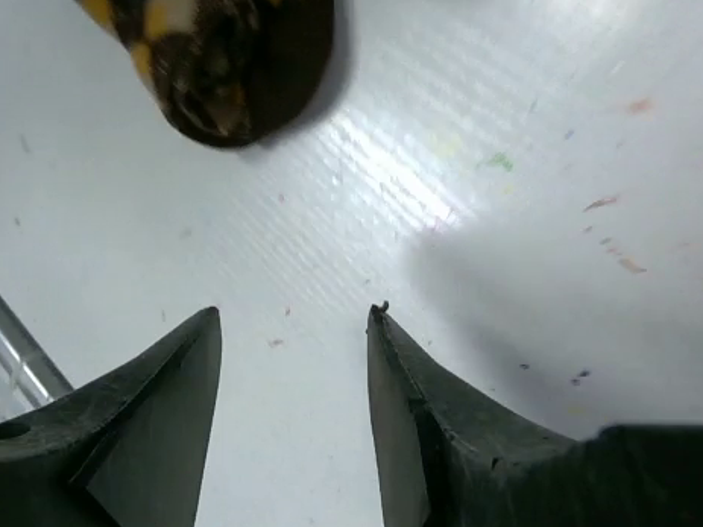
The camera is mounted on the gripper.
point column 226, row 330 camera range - 0.236 m
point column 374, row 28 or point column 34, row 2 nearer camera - Point column 374, row 28
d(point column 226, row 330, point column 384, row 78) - 0.115 m
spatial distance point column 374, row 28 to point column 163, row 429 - 0.139 m
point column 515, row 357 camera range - 0.185 m
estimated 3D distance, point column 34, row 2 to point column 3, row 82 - 0.044 m
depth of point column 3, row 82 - 0.272 m
